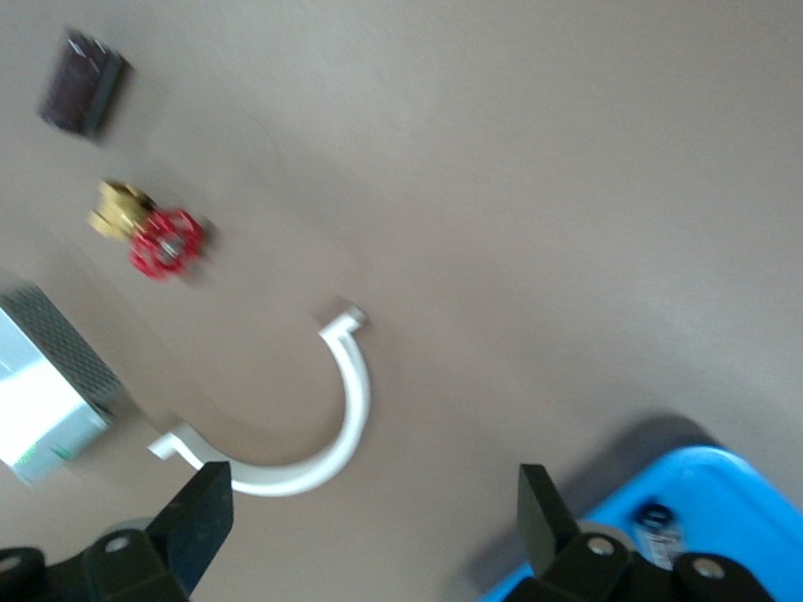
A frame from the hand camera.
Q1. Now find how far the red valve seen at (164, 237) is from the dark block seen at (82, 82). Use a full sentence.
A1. A straight line from the dark block seen at (82, 82) to the red valve seen at (164, 237) would be 114 mm long.

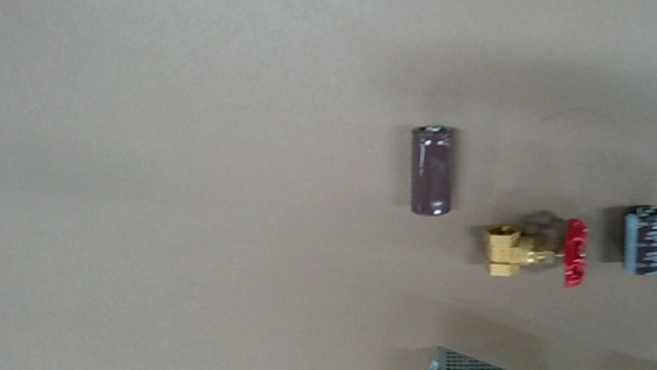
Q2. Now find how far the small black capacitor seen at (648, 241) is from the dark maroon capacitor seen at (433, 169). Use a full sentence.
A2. A straight line from the dark maroon capacitor seen at (433, 169) to the small black capacitor seen at (648, 241) would be 166 mm long.

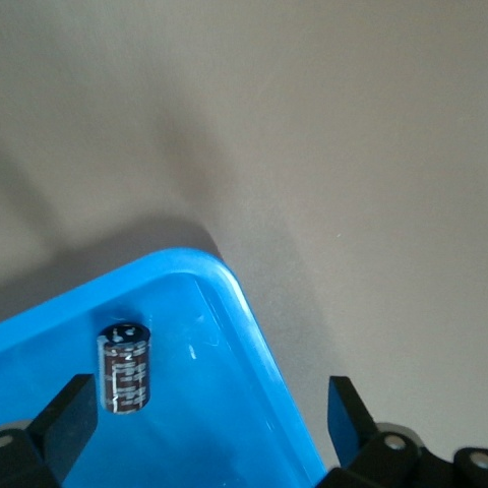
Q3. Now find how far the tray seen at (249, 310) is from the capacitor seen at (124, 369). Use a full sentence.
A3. A straight line from the capacitor seen at (124, 369) to the tray seen at (249, 310) would be 79 mm long.

